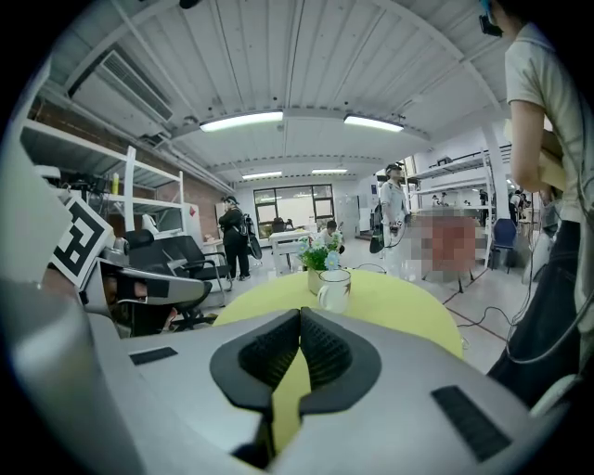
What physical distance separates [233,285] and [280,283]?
2.38 meters

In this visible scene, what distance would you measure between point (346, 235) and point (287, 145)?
13.421 feet

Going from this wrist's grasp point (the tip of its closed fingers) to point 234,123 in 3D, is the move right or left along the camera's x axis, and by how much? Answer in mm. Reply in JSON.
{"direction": "left", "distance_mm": 1017}

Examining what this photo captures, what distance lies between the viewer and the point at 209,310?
161.6 centimetres

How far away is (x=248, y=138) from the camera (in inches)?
109.05

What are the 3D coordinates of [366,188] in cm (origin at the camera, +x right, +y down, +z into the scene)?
(281.8, -220.2, 550.6)

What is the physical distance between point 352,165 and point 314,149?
1853 mm

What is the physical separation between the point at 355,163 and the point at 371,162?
0.64 m

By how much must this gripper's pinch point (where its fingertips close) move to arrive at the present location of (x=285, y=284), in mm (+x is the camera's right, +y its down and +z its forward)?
(-52, 122, 435)

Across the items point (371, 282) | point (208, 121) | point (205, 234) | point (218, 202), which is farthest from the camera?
point (218, 202)

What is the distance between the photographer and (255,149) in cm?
334.8

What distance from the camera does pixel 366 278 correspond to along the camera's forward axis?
531 mm

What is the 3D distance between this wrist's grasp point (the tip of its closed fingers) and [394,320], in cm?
32.6

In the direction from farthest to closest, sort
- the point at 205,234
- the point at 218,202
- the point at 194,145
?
the point at 218,202 → the point at 205,234 → the point at 194,145

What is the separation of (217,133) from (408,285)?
12.317 feet

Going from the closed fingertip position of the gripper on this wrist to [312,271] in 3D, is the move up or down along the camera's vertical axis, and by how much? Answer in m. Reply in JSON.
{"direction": "down", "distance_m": 0.049}

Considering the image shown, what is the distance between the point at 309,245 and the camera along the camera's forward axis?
1.362 feet

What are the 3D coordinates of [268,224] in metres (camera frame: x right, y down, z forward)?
(-1.226, -0.626, 5.365)

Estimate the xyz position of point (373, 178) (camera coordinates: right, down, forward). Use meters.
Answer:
(3.166, -2.665, 5.399)

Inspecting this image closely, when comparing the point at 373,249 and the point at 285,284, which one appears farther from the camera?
the point at 373,249

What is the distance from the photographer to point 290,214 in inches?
211.83

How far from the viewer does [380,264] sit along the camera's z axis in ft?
8.79

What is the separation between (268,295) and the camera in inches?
18.20

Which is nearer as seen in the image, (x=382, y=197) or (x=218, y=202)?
(x=382, y=197)

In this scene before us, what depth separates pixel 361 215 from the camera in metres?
5.64

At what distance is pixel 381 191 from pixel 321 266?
5.578ft

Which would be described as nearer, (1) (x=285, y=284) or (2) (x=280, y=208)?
(1) (x=285, y=284)
